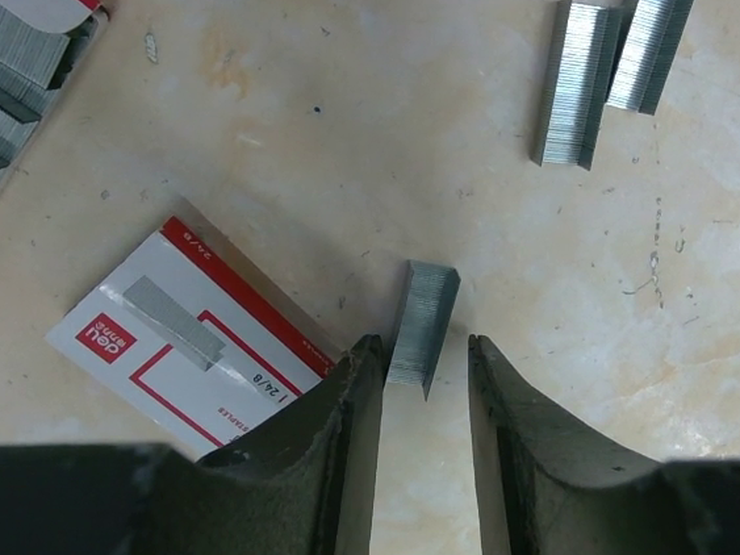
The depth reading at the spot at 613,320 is 6.0 inches.
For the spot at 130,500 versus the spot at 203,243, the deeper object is the spot at 203,243.
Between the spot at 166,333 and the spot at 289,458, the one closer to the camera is the spot at 289,458.
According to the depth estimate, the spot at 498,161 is 5.4 inches from the camera.
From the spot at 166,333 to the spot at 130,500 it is 4.3 inches.
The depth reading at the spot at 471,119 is 5.2 inches.
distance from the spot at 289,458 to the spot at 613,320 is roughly 4.4 inches
